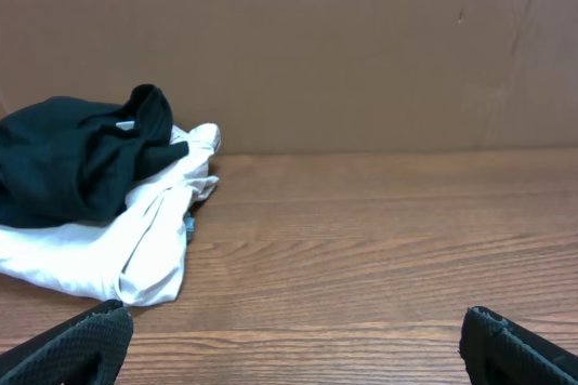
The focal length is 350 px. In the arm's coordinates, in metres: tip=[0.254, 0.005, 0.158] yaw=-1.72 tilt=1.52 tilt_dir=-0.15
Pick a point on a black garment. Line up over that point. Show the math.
Black garment: at (49, 176)
Going straight down, the gripper lands: below the picture
Gap right in the picture ≈ -0.216 m
Gap up in the picture ≈ 0.203 m
Picture right, in the arm's axes = (cos(yaw), sin(yaw)) = (cos(-1.72), sin(-1.72)) = (-0.149, -0.989)
Picture up, in the arm's axes = (-sin(yaw), cos(yaw)) = (0.989, -0.149)
Move = gap right * picture right + gap up * picture up = -0.216 * (-0.149, -0.989) + 0.203 * (0.989, -0.149) = (0.233, 0.183) m
Target = tip + move = (0.254, 0.005) + (0.233, 0.183) = (0.487, 0.188) m
Length of the move = sqrt(0.233^2 + 0.183^2) = 0.296 m
Lined up already (within 0.02 m)? 0.296 >= 0.02, so no
